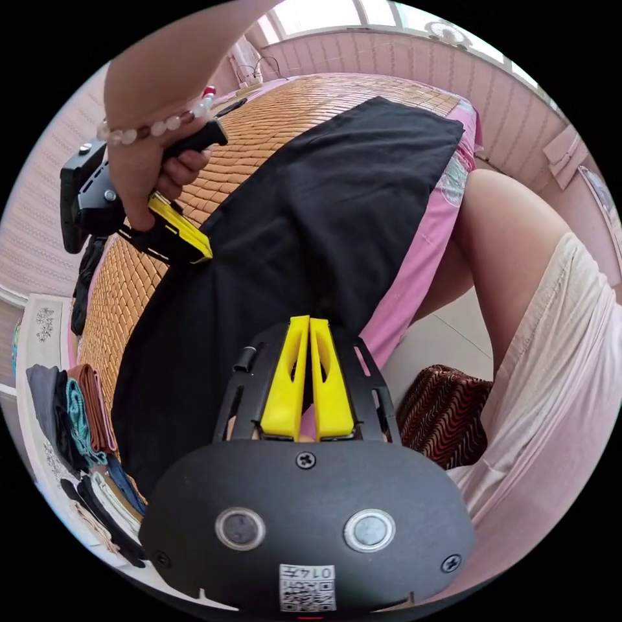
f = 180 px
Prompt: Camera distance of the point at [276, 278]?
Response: 18.4 centimetres

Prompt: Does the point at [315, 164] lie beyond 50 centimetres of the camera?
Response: No

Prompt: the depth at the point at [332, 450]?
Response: 4.8 centimetres

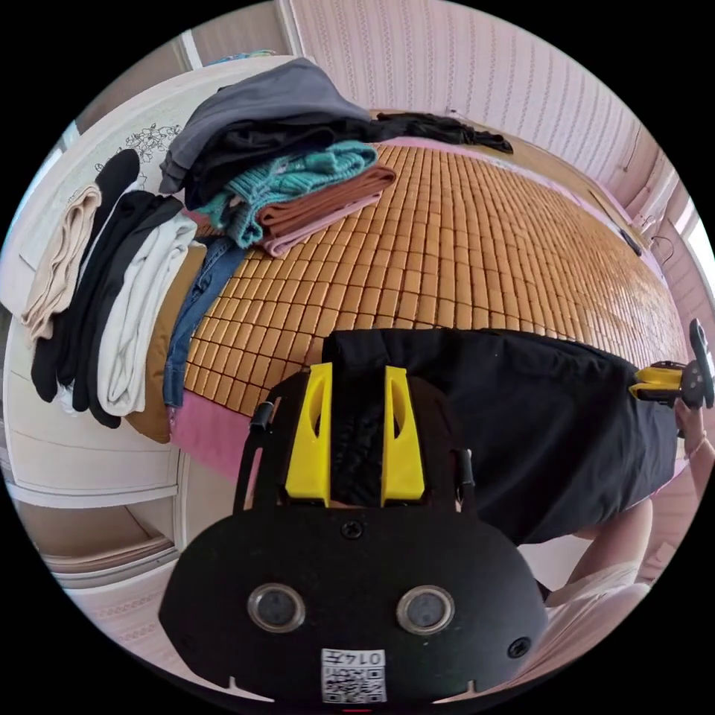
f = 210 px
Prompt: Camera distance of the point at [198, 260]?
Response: 25.6 centimetres

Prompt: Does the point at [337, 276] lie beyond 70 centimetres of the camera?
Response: No

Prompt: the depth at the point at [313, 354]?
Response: 27.5 centimetres

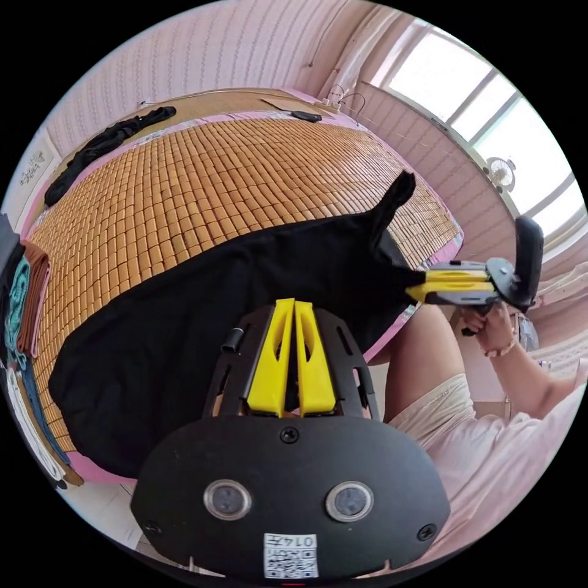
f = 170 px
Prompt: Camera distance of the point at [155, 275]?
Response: 21.4 centimetres

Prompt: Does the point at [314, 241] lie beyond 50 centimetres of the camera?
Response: No

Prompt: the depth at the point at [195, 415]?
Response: 18.3 centimetres

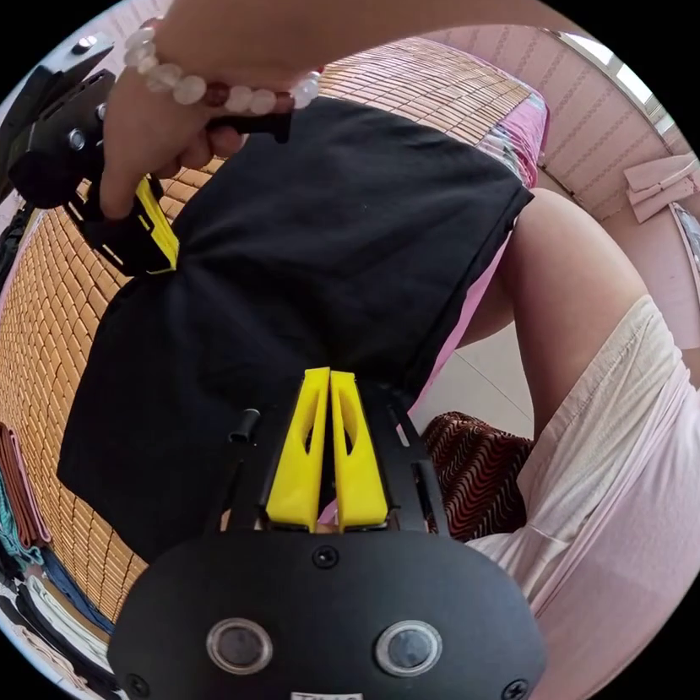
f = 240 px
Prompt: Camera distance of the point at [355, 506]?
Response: 5.9 centimetres

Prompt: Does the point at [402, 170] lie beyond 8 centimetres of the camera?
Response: Yes

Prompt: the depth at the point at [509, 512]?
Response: 23.0 centimetres

